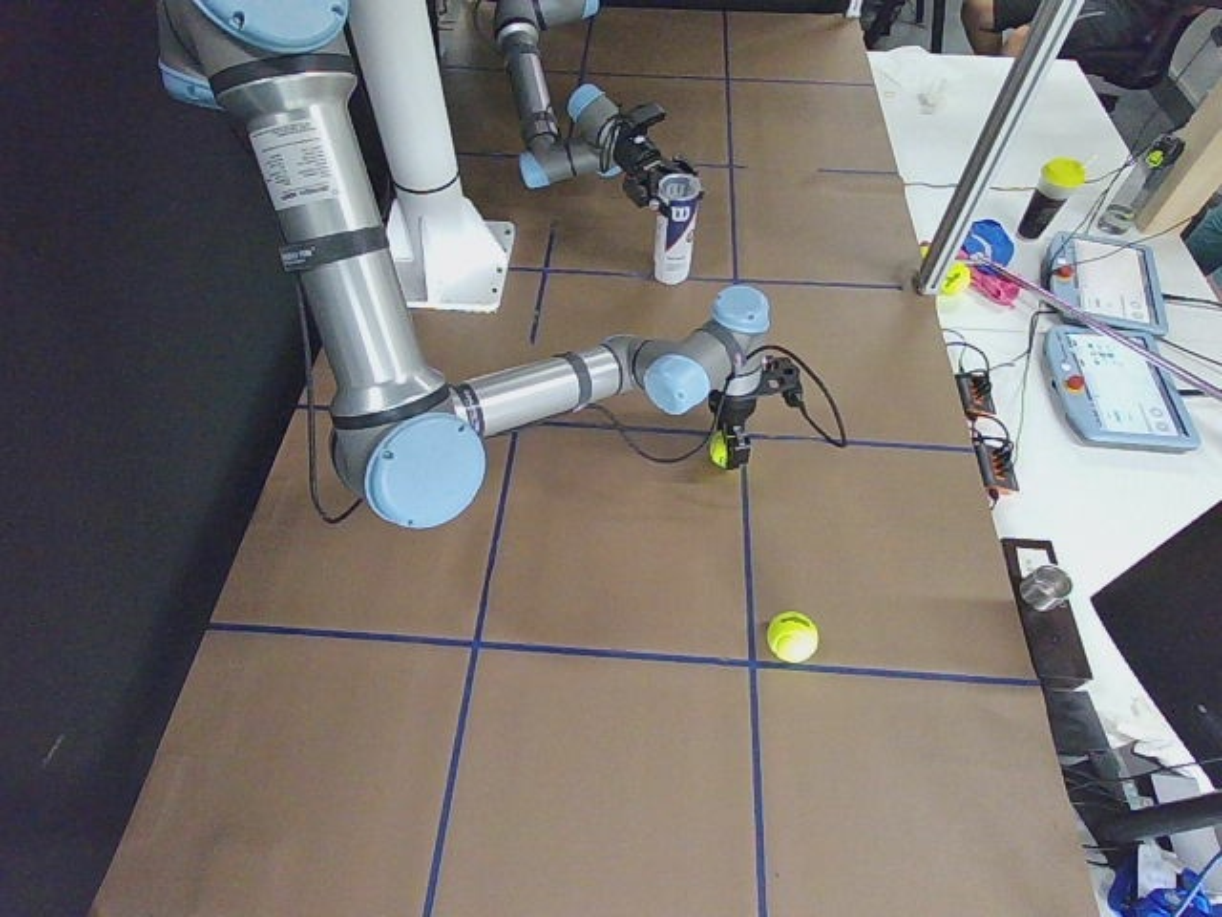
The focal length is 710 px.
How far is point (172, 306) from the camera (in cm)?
101.8
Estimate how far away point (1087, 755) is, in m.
1.02
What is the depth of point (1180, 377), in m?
1.40
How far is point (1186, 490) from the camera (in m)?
1.29
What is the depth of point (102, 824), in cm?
98.9
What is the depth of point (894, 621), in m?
1.04
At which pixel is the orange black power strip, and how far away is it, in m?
(997, 467), 1.278 m
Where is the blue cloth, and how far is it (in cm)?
(988, 237), 168.5 cm
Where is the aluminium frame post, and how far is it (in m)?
(1049, 29), 1.016 m
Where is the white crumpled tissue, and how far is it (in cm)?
(930, 92), 203.4 cm
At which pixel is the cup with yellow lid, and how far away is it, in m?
(1058, 176), 1.559 m
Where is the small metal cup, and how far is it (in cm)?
(1043, 587), 107.8 cm
